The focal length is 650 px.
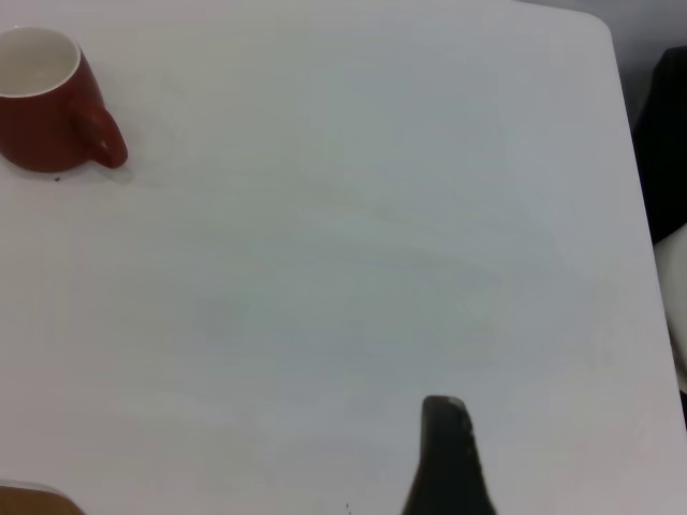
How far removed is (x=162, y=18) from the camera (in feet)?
2.214

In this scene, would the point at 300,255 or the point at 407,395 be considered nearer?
the point at 407,395

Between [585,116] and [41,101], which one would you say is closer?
[41,101]

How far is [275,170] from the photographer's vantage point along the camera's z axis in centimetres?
58.6

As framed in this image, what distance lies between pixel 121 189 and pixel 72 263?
80mm

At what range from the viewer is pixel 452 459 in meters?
0.100

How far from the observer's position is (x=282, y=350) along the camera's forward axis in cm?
49.6

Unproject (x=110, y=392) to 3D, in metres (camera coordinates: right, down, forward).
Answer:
(-0.162, 0.092, 0.468)

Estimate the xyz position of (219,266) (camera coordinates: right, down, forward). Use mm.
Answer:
(-96, 3, 529)

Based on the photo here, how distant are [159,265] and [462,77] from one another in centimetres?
36.0

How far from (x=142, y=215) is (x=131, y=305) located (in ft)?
0.279

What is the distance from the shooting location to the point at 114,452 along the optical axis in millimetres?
447

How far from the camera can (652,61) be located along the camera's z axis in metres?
0.815

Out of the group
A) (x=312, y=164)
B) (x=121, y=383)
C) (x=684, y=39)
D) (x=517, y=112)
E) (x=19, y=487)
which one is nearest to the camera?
(x=19, y=487)

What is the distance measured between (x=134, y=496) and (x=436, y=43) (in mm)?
522

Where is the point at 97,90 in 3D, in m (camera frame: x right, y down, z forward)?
(-0.200, -0.144, 0.547)

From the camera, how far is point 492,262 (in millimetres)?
554

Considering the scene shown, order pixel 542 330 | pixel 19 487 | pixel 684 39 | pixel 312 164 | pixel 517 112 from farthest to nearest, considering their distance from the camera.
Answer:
pixel 684 39
pixel 517 112
pixel 312 164
pixel 542 330
pixel 19 487

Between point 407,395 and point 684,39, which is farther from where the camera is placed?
point 684,39

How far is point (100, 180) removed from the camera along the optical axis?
22.16 inches

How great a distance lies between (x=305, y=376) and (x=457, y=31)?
427mm

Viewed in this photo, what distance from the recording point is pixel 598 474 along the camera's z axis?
0.467m

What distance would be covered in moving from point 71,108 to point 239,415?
0.270 metres
